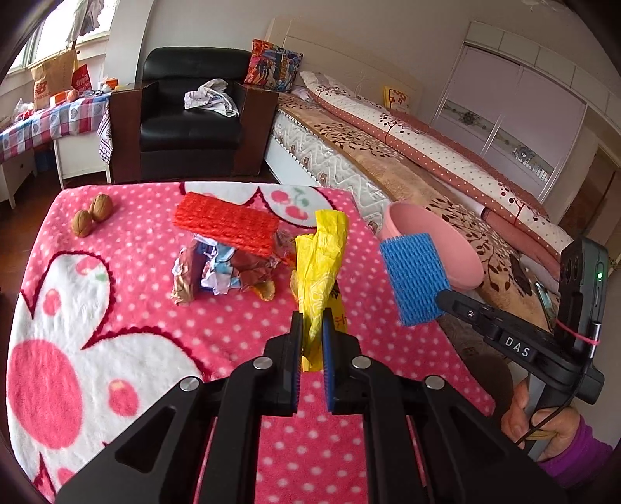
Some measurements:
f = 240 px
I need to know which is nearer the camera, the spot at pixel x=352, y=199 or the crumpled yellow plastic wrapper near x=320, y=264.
Going with the crumpled yellow plastic wrapper near x=320, y=264.
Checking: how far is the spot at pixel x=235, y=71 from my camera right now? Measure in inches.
I'd say 46.1 inches.
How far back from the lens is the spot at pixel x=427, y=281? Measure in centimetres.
That's 20.2 centimetres.
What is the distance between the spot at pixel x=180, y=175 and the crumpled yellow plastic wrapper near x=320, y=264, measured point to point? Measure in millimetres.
~1302 millimetres
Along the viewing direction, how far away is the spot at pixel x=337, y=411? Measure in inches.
Depth: 2.5 inches.
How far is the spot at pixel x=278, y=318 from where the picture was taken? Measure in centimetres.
Close to 22.4 centimetres.
